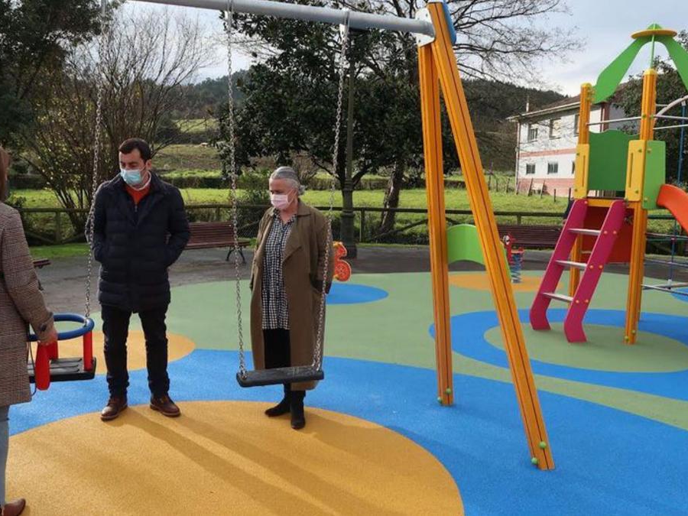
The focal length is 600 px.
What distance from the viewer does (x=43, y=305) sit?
8.77 ft

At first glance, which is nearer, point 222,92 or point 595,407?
point 595,407

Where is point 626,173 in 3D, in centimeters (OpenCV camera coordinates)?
(328, -99, 693)

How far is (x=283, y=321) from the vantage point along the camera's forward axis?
13.2 feet

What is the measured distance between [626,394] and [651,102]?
3.26m

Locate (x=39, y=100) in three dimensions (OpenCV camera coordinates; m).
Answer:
(-8.07, -4.18, 16.06)

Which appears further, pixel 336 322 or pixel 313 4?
pixel 313 4

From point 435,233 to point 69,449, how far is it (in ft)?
9.05

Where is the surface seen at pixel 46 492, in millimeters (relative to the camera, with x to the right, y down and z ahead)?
(-1534, 1209, 3122)

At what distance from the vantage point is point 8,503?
2.93m

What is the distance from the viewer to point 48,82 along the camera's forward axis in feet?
52.2

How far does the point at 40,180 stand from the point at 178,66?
5.95 metres

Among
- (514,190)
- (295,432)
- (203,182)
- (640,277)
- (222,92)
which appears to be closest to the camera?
(295,432)

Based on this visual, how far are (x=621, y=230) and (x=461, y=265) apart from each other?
16.7 ft

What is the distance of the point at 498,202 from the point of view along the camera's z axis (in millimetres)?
31752

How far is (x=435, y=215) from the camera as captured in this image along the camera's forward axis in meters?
4.38

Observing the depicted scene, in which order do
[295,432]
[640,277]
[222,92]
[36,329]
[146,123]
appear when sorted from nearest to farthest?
[36,329] → [295,432] → [640,277] → [146,123] → [222,92]

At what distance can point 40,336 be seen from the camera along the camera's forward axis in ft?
9.01

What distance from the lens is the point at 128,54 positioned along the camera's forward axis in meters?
16.5

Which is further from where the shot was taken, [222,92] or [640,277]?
[222,92]

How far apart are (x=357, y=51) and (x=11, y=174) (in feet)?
35.6

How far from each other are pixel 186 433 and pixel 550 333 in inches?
183

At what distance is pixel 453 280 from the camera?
35.5 ft
